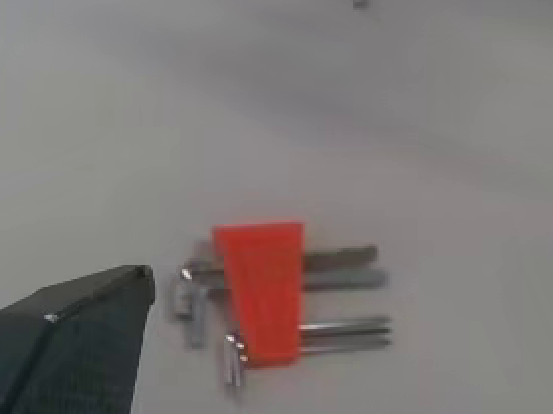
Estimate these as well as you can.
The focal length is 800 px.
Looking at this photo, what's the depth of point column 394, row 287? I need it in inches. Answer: 9.9 inches or so.
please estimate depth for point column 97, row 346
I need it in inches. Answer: About 3.3 inches from the camera.
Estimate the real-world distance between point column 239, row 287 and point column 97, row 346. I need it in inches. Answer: Roughly 6.4 inches.
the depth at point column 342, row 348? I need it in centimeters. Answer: I'd estimate 23.8 centimeters.
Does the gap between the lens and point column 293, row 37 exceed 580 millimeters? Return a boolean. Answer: False
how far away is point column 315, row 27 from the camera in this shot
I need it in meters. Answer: The depth is 0.329 meters.
